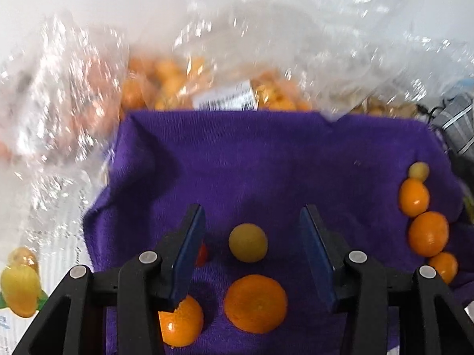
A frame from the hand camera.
**Would you say the large orange seen at [255, 303] is farther from the viewer than the purple terry towel seen at [248, 167], or closer to the viewer?**
closer

**If the dull yellow fruit seen at [248, 240] were slid to the large orange seen at [255, 303], which way would it move in the image, down or up?**
down

**From the purple terry towel seen at [248, 167], is the large orange seen at [255, 303] down or up in the frame?**
down

**Would you say the dull yellow fruit seen at [248, 240] is wider than 1 cm? Return a boolean.**
true

